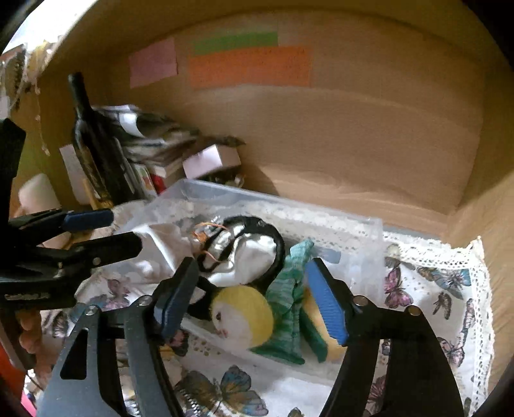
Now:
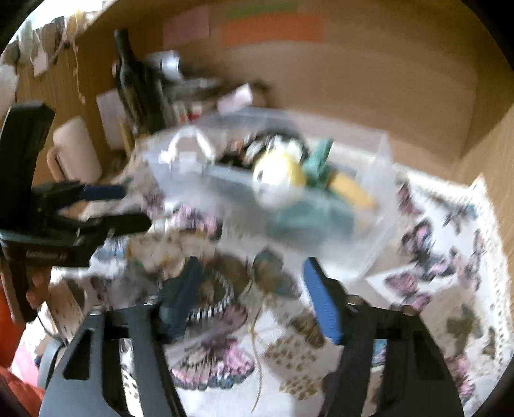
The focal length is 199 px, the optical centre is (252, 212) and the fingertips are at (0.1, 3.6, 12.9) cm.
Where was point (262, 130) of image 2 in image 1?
[233, 205]
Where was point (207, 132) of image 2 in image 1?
[171, 205]
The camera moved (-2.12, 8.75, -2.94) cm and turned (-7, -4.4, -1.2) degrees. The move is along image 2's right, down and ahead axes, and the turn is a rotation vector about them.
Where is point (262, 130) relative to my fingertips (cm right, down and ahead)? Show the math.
Match in image 1: (233, 205)
Lens distortion: too large to triangulate
Depth: about 28.7 cm
Right of the camera: about 1.6 cm
Down from the camera: about -12.7 cm
Offset = (right, down, depth) - fingertips = (1.6, -12.7, 28.7) - (0.1, 3.6, 12.9) = (1.5, -16.3, 15.8) cm
Between the fingers? no
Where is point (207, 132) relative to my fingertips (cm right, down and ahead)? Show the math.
Match in image 1: (171, 205)
Lens distortion: too large to triangulate
Depth: about 28.3 cm
Right of the camera: about -6.9 cm
Down from the camera: about -12.4 cm
Offset = (right, down, depth) - fingertips = (-6.9, -12.4, 28.3) - (0.1, 3.6, 12.9) = (-7.0, -16.0, 15.4) cm
Between the fingers? no
